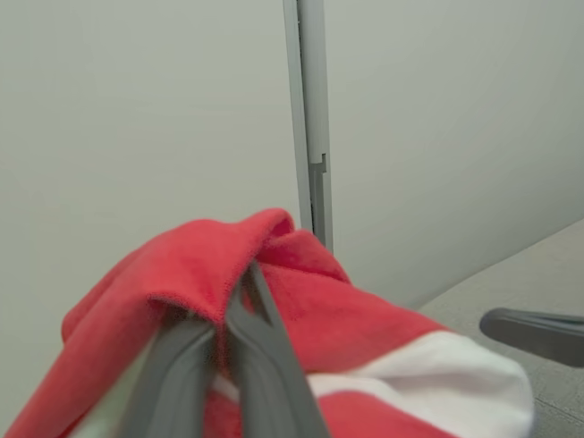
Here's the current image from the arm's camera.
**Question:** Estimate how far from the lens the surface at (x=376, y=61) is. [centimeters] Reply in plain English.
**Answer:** Somewhere near 80.1 centimetres.

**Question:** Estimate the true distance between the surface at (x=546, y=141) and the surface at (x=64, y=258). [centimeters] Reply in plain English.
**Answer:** I'd say 121.1 centimetres.

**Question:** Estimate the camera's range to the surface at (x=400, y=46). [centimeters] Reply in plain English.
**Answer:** The depth is 82.8 centimetres.

